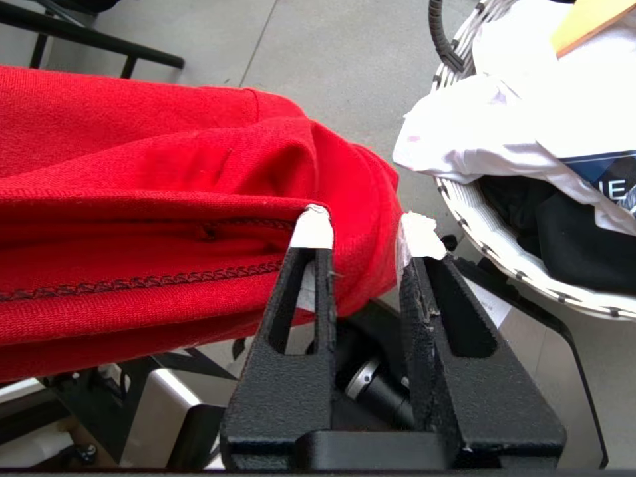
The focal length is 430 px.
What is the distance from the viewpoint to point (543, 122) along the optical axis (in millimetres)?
400

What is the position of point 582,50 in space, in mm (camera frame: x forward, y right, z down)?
(396, 251, -178)

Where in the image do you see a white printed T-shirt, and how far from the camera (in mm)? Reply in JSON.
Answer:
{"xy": [599, 112], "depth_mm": 376}

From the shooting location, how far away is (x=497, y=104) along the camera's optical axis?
0.424m

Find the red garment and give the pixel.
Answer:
[101, 219]

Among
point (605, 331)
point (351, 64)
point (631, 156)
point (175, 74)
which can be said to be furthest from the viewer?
point (175, 74)

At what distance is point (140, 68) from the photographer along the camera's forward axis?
115.5cm

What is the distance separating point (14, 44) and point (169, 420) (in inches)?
48.18

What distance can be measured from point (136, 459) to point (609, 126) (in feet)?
1.749

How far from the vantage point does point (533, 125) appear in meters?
0.404

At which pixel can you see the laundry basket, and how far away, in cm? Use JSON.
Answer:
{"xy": [499, 259], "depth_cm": 43.7}

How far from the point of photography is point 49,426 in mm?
1248

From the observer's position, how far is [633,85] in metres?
0.371

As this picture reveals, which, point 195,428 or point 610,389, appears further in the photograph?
point 610,389

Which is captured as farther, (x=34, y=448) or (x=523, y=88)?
(x=34, y=448)

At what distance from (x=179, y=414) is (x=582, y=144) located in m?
0.431

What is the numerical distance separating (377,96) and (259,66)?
0.302m

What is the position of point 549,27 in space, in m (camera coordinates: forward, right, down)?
(0.405, 0.224, -0.204)

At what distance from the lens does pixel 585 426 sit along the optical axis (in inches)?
19.39

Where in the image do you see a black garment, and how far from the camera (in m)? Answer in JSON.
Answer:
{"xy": [586, 252], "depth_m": 0.412}

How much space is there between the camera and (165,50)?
3.665 ft
